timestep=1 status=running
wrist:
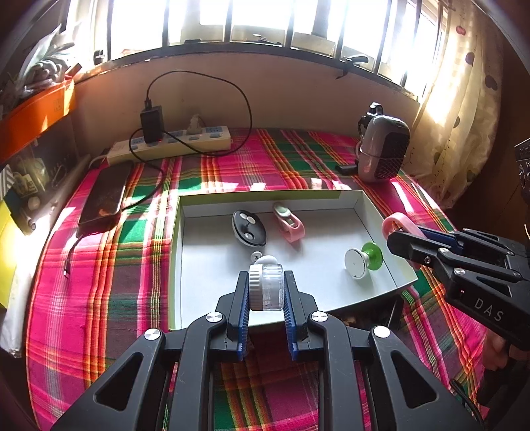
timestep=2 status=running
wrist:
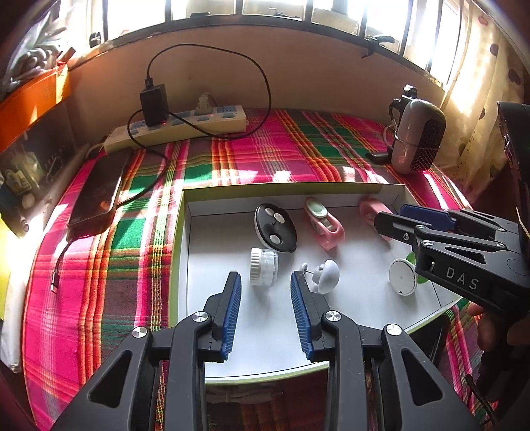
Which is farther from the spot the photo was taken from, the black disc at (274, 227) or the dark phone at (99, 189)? dark phone
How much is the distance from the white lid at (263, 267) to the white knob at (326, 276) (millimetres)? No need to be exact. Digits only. 46
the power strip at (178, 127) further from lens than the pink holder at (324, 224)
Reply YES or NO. YES
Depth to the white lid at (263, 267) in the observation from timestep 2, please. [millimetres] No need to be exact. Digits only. 135
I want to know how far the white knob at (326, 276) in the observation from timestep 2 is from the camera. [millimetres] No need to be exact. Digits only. 137
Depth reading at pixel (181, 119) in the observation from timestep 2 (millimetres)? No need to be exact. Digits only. 271
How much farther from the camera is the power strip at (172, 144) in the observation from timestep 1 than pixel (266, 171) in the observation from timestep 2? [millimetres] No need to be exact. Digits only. 85
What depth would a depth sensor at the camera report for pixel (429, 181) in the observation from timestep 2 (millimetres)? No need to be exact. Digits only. 289
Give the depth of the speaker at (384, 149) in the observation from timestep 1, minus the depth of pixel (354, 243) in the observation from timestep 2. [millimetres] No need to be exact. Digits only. 108
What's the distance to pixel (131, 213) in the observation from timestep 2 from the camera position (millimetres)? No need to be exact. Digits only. 191
